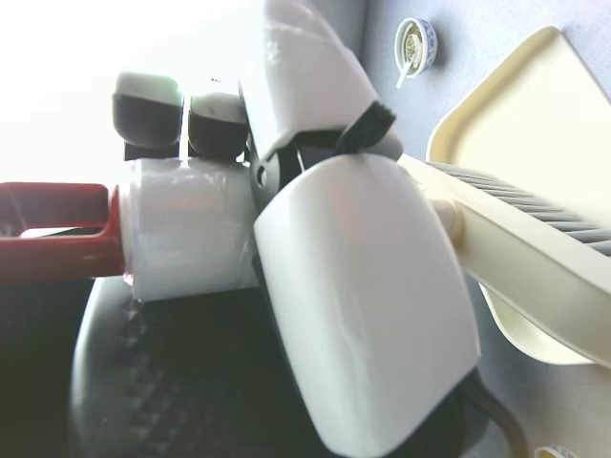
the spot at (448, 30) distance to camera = 22 cm
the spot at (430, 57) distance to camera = 23 cm
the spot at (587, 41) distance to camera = 14 cm
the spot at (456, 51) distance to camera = 22 cm
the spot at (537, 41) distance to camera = 16 cm
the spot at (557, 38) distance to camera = 15 cm
